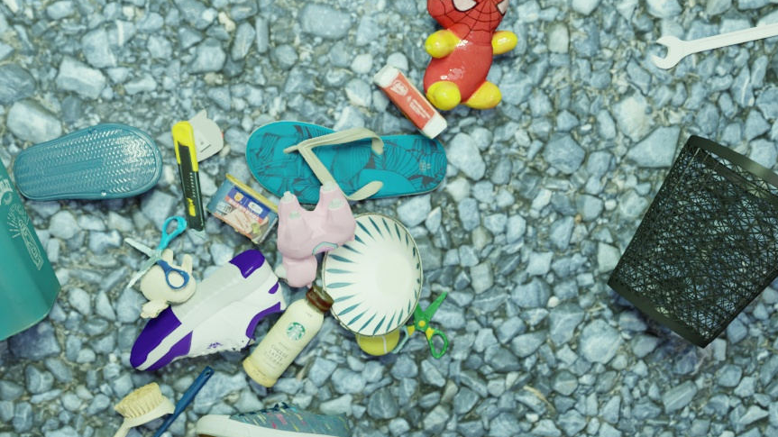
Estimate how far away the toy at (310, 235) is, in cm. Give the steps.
Edges: (292, 193), (292, 287)
True span across the line of sight ≈ 13.2 cm
Span in the image = 287 - 193 = 94 px
Focal length ≈ 830 px
Distance from the camera = focal length * true span / span in the image = 830 * 13.2 / 94 = 116.6 cm
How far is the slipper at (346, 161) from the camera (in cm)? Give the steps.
Edges: (246, 156), (444, 178)
True span across the line of sight ≈ 28.5 cm
Span in the image = sqrt((444 - 246)^2 + (178 - 156)^2) = 199 px
Distance from the camera = focal length * true span / span in the image = 830 * 28.5 / 199 = 118.9 cm
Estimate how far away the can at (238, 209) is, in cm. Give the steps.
Edges: (217, 190), (273, 228)
True span across the line of sight ≈ 9.6 cm
Span in the image = sqrt((273 - 217)^2 + (228 - 190)^2) = 68 px
Distance from the camera = focal length * true span / span in the image = 830 * 9.6 / 68 = 117.2 cm
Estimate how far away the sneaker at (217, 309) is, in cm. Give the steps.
Edges: (134, 367), (270, 266)
True span across the line of sight ≈ 24.5 cm
Span in the image = sqrt((270 - 134)^2 + (367 - 266)^2) = 169 px
Distance from the camera = focal length * true span / span in the image = 830 * 24.5 / 169 = 120.3 cm
